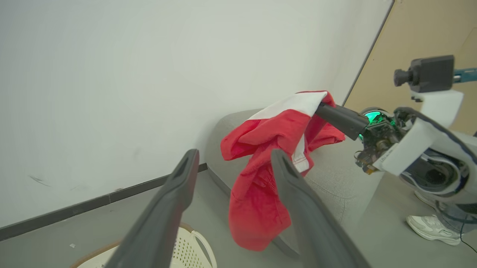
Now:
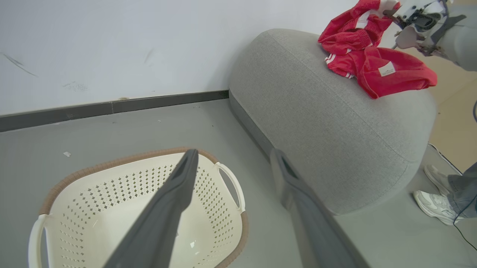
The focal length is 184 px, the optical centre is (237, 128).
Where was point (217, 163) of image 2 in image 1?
[193, 231]
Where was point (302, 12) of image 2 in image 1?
[251, 94]
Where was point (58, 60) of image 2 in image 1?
[68, 171]
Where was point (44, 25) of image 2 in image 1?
[59, 150]
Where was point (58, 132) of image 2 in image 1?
[65, 228]
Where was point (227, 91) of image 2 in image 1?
[205, 164]
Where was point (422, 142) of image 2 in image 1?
[360, 178]
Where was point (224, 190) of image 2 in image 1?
[201, 255]
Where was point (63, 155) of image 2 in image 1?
[69, 248]
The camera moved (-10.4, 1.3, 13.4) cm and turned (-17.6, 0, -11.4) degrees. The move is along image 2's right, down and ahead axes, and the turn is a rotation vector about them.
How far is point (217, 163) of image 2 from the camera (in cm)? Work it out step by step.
Same point in image 1: (193, 231)
Lens distortion: small
Corrected for the turn = (193, 231) rotated by (17.6, 0, 11.4) degrees = (185, 157)
Parallax in x = 185 - 217 = -32 px
Pixels from centre = 185 - 237 = -52 px
Depth = (focal length * move right - pixels from centre * move ahead) / parallax = (184 * (-10.4) - (-52) * 13.4) / (-32) = (-1913.6 - (-696.8)) / (-32) = -1216.8 / (-32) = 38.0 cm
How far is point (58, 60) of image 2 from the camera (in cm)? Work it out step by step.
Same point in image 1: (68, 171)
Lens distortion: too large to triangulate
Estimated depth ≈ 36.3 cm
